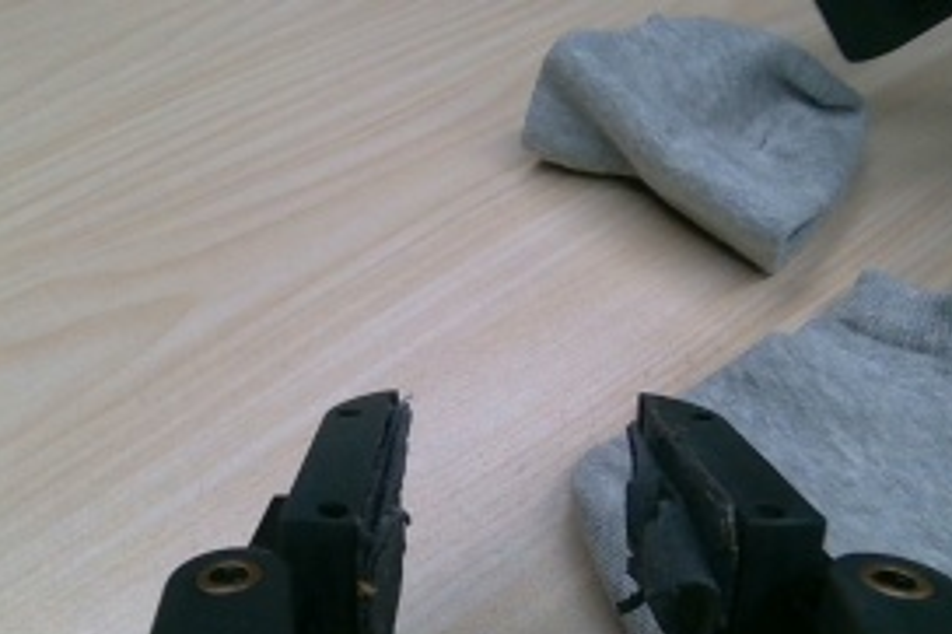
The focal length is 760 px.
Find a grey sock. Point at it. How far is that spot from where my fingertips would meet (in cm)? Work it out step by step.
Where the fingertips would meet: at (520, 471), depth ≈ 11.4 cm
Grey sock: at (687, 103), depth ≈ 20.1 cm
Ahead = object depth − fingertip depth = 20.1 − 11.4 = 8.7 cm
Right of the fingertips ≈ 5.2 cm
Down from the fingertips ≈ -9.2 cm
Distance = √(ahead² + right² + down²) = √(8.7² + 5.2² + (-9.2)²) = 13.7 cm
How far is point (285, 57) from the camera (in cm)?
25.1
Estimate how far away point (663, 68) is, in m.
0.201
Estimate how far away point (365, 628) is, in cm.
6.9
